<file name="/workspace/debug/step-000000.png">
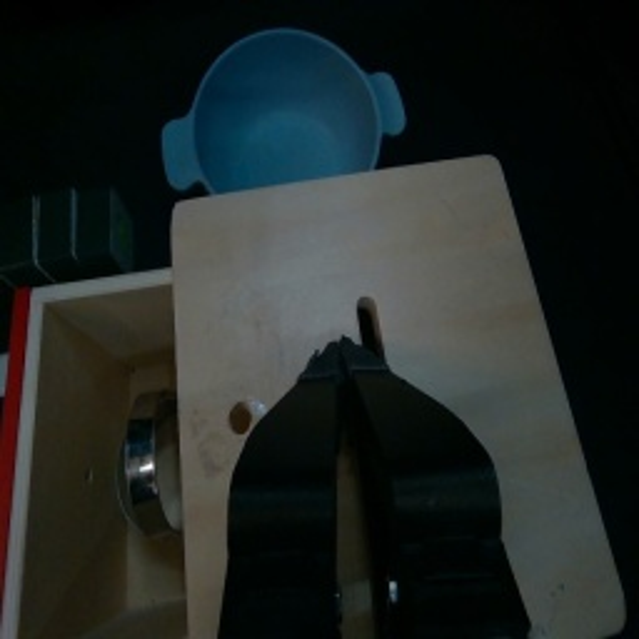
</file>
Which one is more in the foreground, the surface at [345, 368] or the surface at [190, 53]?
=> The surface at [345, 368]
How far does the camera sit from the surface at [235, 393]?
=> 135 millimeters
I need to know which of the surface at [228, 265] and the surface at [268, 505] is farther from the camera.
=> The surface at [228, 265]
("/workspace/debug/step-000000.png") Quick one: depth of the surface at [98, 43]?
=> 348 millimeters
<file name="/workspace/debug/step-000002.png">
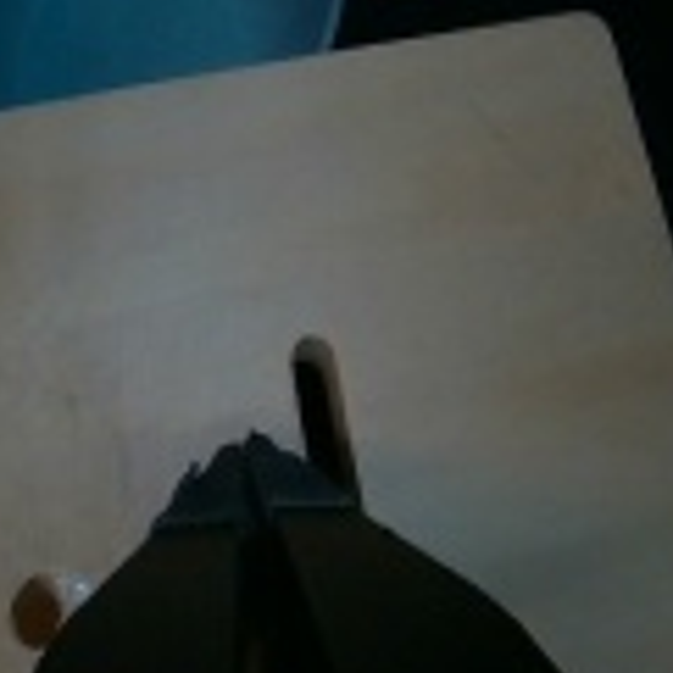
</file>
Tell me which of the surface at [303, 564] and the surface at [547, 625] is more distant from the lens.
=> The surface at [547, 625]
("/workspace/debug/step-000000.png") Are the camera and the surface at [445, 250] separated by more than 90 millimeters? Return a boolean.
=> True
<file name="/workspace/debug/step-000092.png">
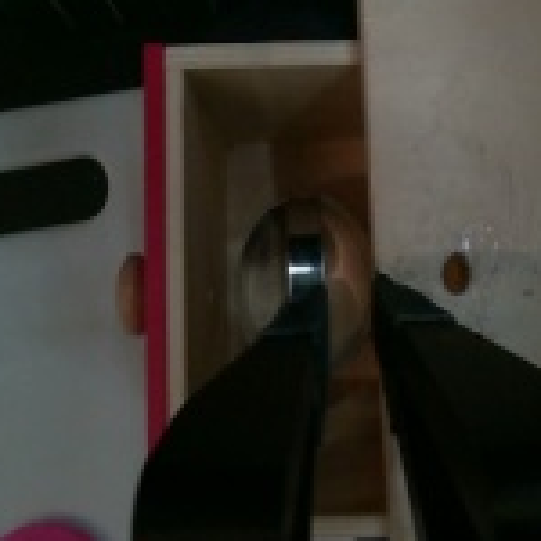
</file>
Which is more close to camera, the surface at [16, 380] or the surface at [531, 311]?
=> The surface at [531, 311]
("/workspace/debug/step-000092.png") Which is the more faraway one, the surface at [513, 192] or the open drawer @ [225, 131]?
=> The open drawer @ [225, 131]
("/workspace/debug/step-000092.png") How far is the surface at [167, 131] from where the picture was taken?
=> 178 millimeters
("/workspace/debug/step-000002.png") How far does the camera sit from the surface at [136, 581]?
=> 95 millimeters
